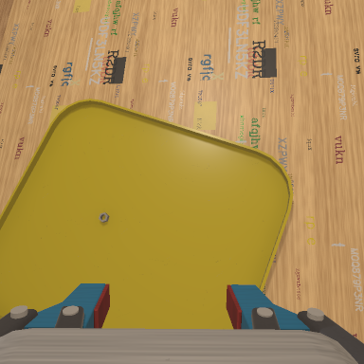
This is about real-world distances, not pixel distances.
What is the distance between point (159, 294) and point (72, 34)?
377mm

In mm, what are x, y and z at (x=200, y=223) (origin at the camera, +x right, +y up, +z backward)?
(19, -44, -315)

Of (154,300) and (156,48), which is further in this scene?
(156,48)

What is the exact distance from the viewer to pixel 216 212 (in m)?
0.315

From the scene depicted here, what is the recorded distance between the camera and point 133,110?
357 mm

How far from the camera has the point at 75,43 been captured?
0.417 meters

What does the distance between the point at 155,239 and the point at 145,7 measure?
1.063 ft

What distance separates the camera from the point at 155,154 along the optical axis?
346mm

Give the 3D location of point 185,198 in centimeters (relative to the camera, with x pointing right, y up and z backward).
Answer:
(0.3, -1.8, -32.5)

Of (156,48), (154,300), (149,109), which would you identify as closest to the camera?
(154,300)

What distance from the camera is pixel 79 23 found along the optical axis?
427 mm

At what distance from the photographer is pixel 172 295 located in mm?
298

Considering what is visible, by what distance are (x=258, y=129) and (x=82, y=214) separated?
22.5 centimetres

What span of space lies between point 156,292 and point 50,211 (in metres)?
0.159

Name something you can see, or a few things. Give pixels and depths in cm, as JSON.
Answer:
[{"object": "tray", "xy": [155, 230], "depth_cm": 32.0}, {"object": "nut", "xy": [105, 219], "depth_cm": 32.7}]

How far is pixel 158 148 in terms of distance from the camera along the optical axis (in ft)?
1.139

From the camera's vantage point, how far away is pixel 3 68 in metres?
0.426
